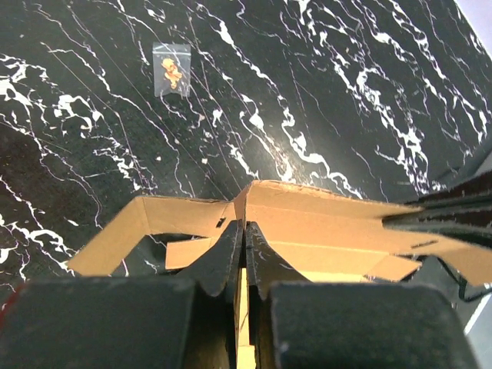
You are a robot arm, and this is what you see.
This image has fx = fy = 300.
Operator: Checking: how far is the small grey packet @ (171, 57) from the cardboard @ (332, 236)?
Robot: 25.5 centimetres
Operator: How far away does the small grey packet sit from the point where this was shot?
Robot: 32.9 centimetres
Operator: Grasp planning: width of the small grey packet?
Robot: 3.9 centimetres
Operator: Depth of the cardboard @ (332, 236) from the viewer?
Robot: 22.7 centimetres
